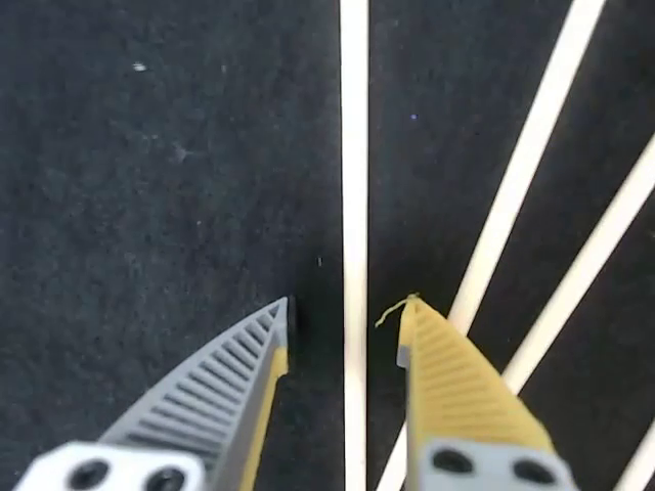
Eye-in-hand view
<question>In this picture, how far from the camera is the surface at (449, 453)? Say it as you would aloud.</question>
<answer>eight centimetres</answer>
